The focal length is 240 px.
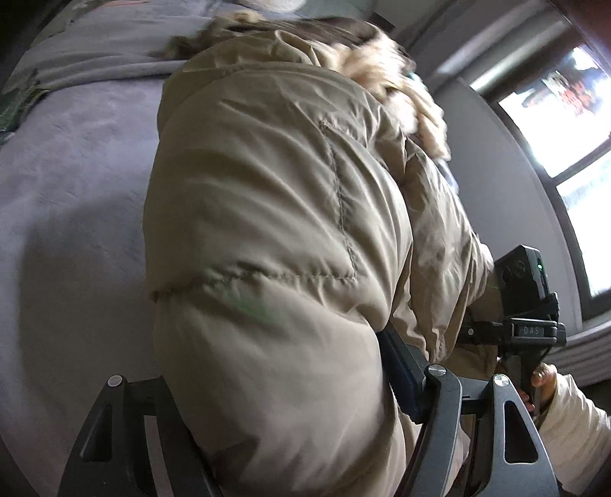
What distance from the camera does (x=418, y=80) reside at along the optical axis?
53.2cm

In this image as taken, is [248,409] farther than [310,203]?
No

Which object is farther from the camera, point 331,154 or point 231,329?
point 331,154

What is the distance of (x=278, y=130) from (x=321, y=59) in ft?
1.303

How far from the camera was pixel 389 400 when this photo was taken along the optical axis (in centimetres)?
7.5

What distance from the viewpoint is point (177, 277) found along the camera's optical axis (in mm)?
61

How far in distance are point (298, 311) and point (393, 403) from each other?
0.057 meters

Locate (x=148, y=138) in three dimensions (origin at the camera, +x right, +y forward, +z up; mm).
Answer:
(-230, 253, 179)

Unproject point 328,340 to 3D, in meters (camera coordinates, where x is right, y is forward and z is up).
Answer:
(0.006, 0.064, -0.022)

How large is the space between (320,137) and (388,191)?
0.035 m

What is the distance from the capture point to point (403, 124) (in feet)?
1.591

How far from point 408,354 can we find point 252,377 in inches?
2.34

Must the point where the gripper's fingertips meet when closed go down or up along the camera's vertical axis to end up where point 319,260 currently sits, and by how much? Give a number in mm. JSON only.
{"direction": "up", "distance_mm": 35}

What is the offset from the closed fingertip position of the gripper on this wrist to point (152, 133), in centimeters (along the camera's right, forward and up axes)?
(-22.9, 12.8, 22.4)

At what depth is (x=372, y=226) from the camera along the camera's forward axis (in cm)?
8.1

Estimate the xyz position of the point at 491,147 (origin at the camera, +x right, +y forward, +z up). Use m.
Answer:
(0.963, 0.834, 0.590)

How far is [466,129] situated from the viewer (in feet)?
3.070

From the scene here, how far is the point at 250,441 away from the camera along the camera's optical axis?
1.72 inches

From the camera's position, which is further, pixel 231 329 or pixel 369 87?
pixel 369 87

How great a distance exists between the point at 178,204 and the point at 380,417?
102mm

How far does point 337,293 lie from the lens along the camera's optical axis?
70 millimetres

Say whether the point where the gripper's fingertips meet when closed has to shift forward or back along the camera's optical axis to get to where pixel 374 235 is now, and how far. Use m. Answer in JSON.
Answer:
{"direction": "back", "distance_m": 0.050}

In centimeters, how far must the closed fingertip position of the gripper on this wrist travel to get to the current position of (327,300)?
6.6

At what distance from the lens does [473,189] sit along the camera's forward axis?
0.968m

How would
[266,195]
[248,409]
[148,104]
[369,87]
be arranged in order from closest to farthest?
1. [248,409]
2. [266,195]
3. [148,104]
4. [369,87]

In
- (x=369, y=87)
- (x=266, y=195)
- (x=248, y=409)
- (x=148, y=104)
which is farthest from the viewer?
(x=369, y=87)

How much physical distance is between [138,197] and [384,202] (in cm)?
27.5
